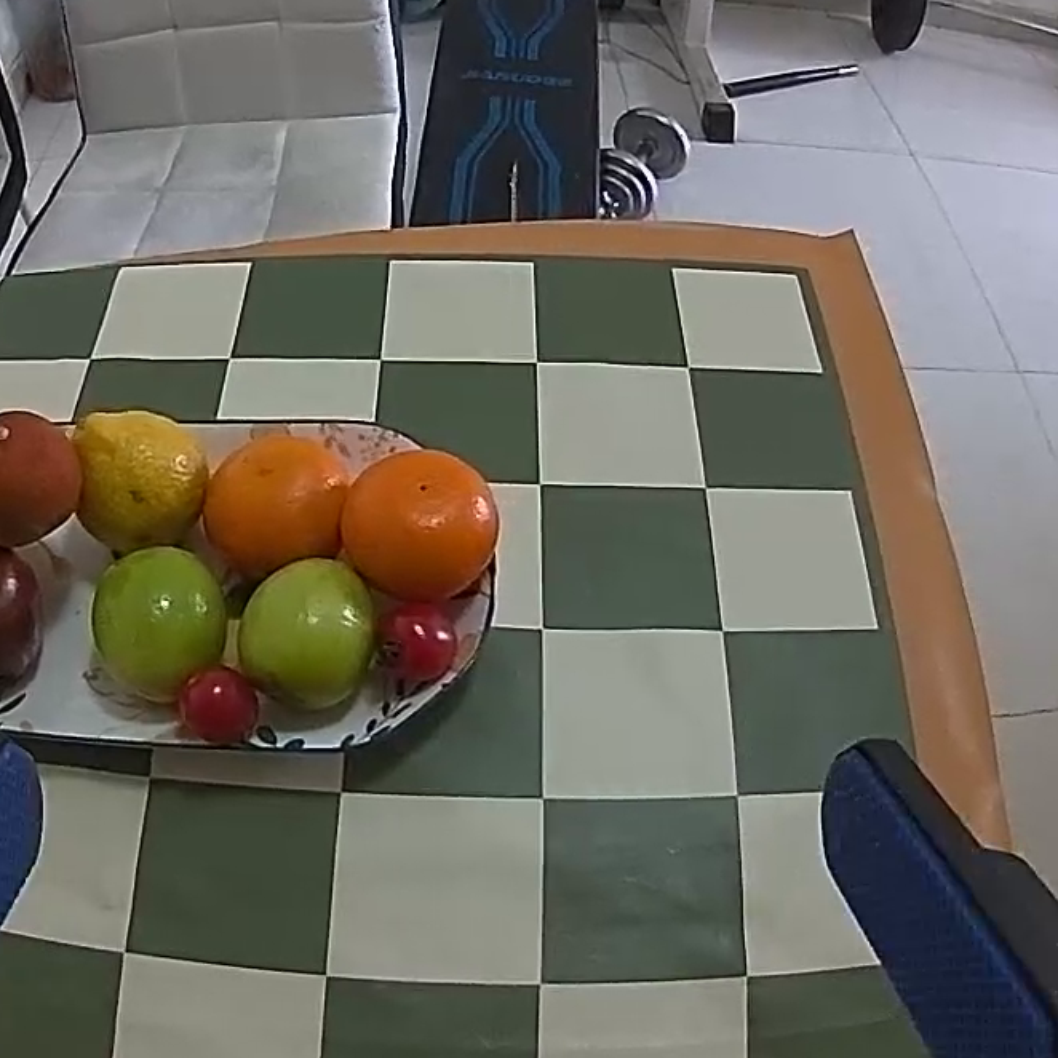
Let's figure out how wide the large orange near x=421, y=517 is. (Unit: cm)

about 6.0 centimeters

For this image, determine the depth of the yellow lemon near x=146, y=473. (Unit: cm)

about 39.8 centimeters

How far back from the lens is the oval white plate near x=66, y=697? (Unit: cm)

about 39.5 centimeters

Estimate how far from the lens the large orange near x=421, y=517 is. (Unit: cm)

about 38.1 centimeters

